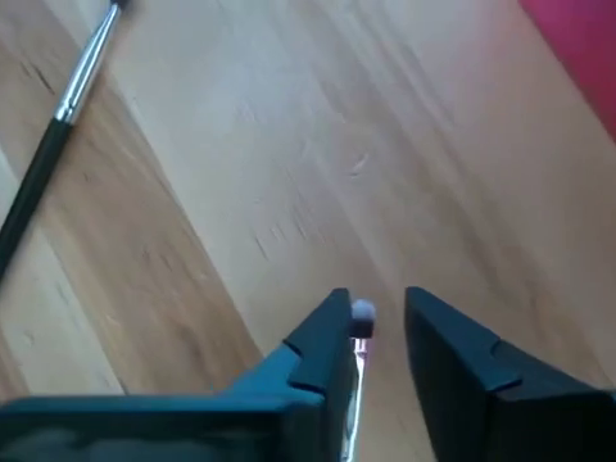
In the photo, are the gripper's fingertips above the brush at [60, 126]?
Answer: No.
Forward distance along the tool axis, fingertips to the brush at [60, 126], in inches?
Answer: Roughly 1.6 inches.
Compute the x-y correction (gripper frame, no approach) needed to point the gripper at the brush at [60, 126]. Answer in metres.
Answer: Left by 0.102 metres, up by 0.041 metres.
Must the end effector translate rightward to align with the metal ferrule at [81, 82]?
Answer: No.
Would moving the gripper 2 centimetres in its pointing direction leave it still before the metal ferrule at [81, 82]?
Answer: Yes.
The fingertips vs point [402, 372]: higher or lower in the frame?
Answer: Higher.
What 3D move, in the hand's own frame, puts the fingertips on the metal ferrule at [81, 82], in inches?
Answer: Left by 3.8 inches, up by 2.1 inches, forward by 1.8 inches.
